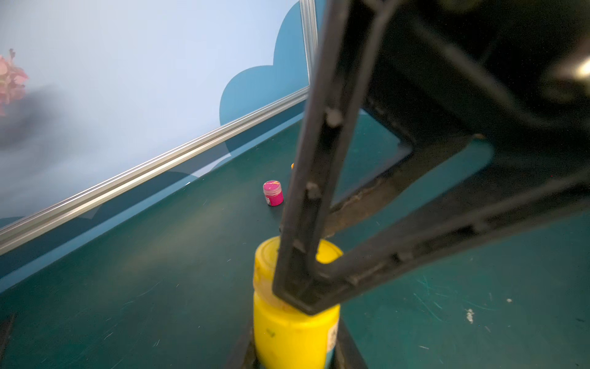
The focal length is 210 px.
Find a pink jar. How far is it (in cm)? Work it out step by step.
Location: (273, 191)
Opposite edges: (270, 181), (276, 205)
Span in pixels = √((276 − 270)² + (205 − 181)²) = 25 px
Physical span ≈ 4.3 cm
Depth = focal length × physical span ÷ span in pixels = 210 × 4.3 ÷ 25 = 36.1 cm
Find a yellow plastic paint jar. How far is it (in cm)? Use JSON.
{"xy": [279, 337], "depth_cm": 6.4}
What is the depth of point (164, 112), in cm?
47.5
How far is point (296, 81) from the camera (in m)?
0.698
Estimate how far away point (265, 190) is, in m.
0.370
